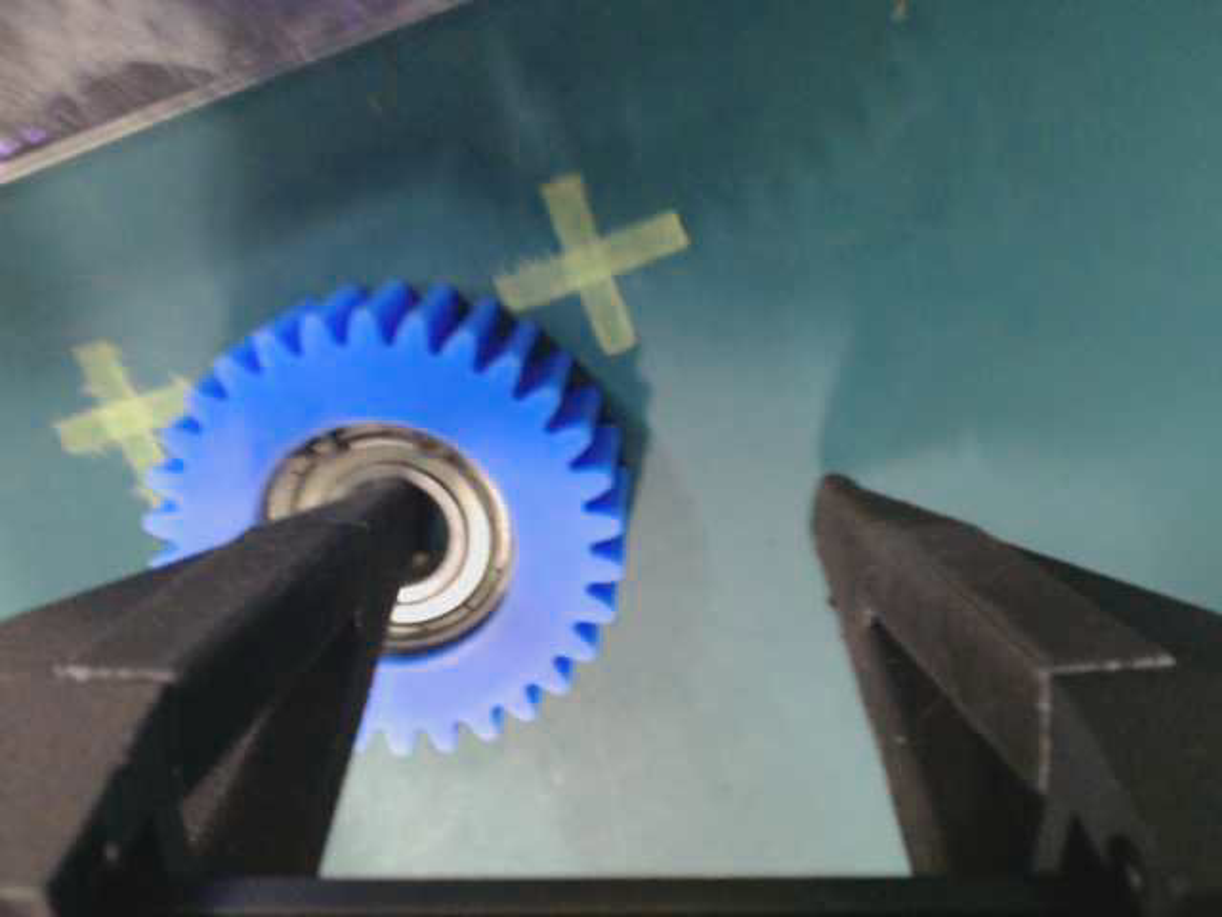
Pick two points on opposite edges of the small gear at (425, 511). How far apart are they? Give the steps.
Physical span ≈ 6.2 cm
Endpoints: (234, 346), (593, 656)
Span in the image = √((593 − 234)² + (656 − 346)²) = 474 px
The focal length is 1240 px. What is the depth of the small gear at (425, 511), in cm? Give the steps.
Distance = focal length × physical span / span in the image = 1240 × 6.2 / 474 = 16.2 cm
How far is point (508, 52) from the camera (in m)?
0.16
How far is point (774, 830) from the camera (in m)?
0.20
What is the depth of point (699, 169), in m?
0.16
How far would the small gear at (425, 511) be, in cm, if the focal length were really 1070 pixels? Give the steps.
Distance = focal length × physical span / span in the image = 1070 × 6.2 / 474 = 14.0 cm
